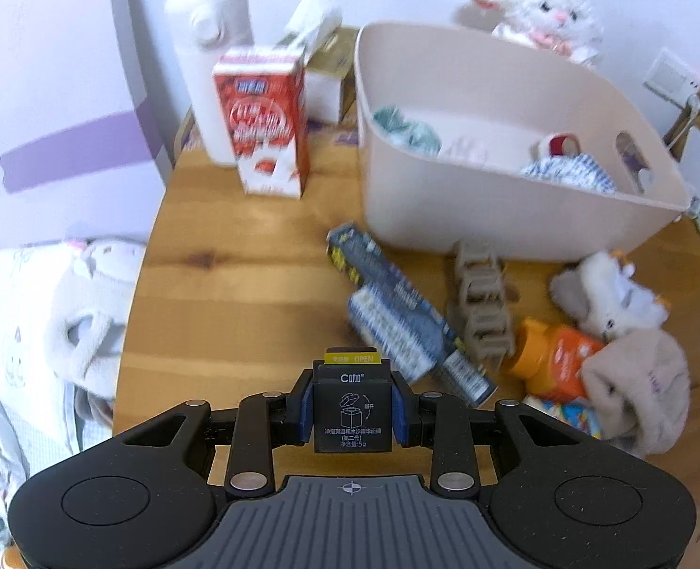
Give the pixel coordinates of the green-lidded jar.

green-lidded jar not visible

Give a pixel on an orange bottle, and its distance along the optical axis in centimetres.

[559, 364], 19.9 centimetres

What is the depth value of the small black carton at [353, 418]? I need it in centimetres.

11.7 centimetres

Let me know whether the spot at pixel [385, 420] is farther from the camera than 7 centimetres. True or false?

true

